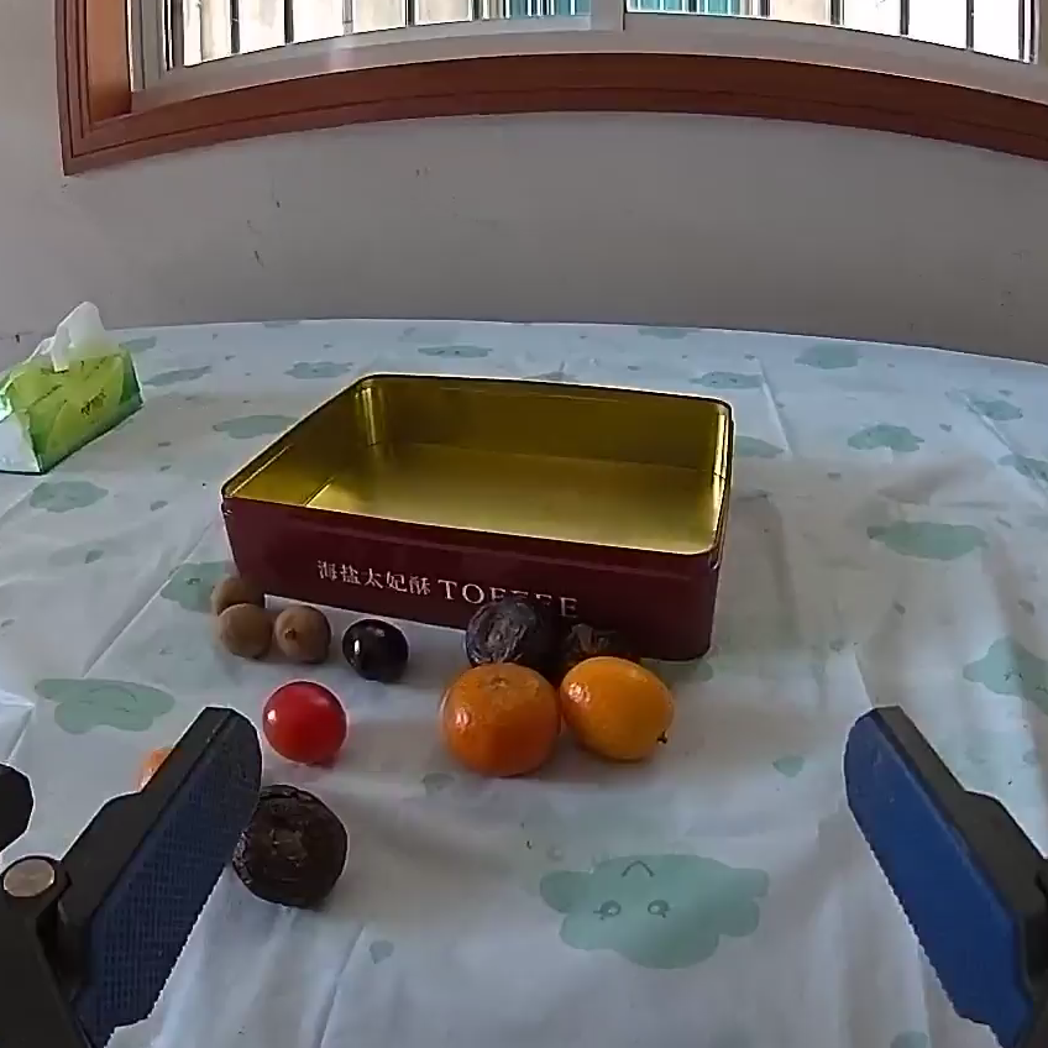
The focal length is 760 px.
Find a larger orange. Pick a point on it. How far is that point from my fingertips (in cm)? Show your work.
Where the fingertips would meet: at (560, 713), depth: about 12.9 cm
Larger orange: at (499, 709), depth: about 25.3 cm
Ahead = object depth - fingertip depth = 25.3 - 12.9 = 12.4 cm
Right of the fingertips: about -2.0 cm
Down from the fingertips: about 3.4 cm
Total distance = sqrt(ahead^2 + right^2 + down^2) = sqrt(12.4^2 + (-2.0)^2 + 3.4^2) = 13.0 cm
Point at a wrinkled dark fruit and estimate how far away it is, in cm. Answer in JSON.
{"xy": [287, 854], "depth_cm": 20.5}
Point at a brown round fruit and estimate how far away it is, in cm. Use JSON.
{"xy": [300, 625], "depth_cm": 30.6}
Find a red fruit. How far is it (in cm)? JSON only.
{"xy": [300, 714], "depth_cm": 25.6}
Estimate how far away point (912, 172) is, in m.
0.72
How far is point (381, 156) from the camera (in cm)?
82.0
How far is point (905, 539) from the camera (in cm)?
39.6
